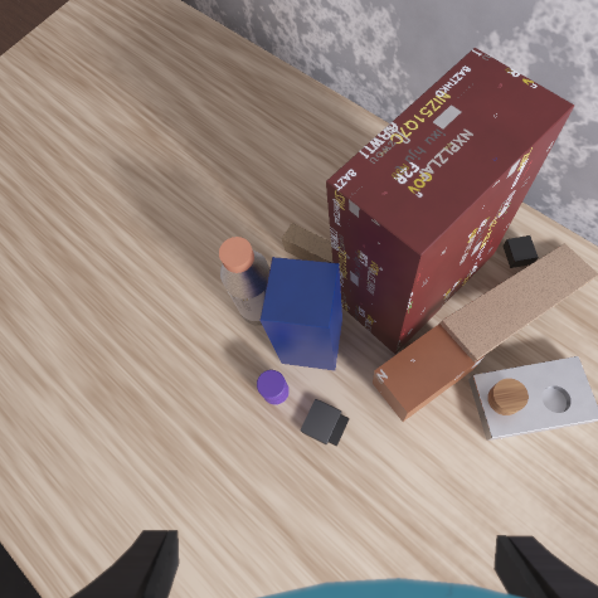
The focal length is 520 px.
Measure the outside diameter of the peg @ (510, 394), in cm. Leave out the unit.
3.1

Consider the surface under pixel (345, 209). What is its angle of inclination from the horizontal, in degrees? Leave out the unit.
90

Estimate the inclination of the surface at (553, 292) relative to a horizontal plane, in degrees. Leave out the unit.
18

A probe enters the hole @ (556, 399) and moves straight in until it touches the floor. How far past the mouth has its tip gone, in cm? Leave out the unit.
1.1

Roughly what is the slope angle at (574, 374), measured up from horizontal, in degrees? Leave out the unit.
0

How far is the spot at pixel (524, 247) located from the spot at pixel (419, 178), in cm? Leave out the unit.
26.2

